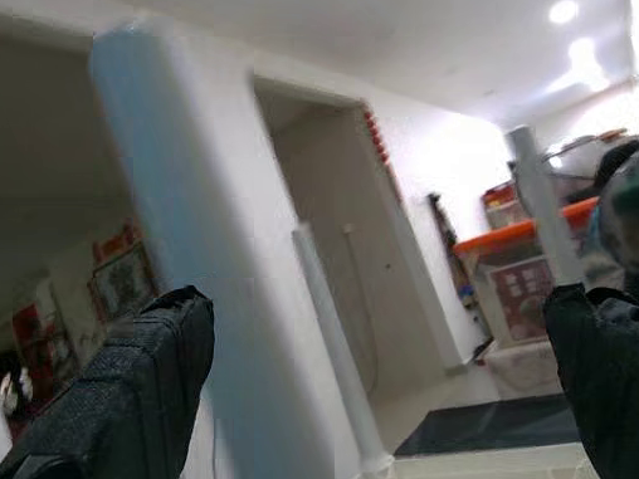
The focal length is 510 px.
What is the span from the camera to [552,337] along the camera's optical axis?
96 mm

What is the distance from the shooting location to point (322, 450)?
0.14 m

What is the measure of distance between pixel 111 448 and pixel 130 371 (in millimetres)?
11

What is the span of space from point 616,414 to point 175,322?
0.07 m

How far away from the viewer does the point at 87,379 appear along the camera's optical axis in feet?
0.23

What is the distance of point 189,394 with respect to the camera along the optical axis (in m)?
0.09

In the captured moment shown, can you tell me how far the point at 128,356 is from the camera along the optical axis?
74mm

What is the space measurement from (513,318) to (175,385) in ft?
4.12

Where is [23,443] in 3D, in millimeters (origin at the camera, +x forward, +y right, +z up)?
(62, -36, -25)

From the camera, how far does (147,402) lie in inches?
2.82

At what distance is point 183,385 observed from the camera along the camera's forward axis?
8.5cm

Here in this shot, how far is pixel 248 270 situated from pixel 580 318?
3.40 inches

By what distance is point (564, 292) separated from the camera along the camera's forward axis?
92 millimetres

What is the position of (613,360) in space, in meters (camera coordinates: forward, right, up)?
(0.075, 0.045, -0.018)

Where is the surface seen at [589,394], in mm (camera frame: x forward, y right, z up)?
(83, 45, -26)

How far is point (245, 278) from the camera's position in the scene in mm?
140
